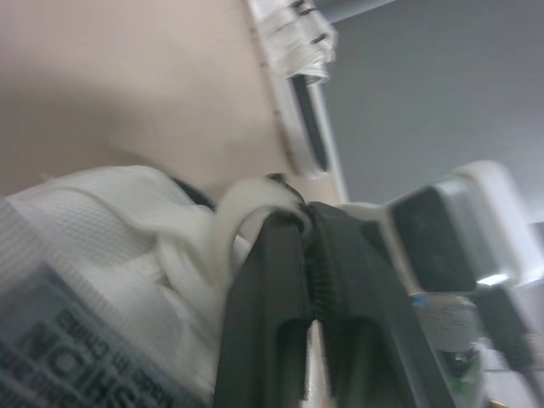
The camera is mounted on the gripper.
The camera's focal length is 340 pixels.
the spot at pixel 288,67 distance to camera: 333 mm.
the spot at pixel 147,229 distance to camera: 91 mm.
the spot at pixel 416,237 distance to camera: 140 mm.
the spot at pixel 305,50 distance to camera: 317 mm.
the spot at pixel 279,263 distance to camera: 66 mm.
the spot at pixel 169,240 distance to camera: 91 mm.
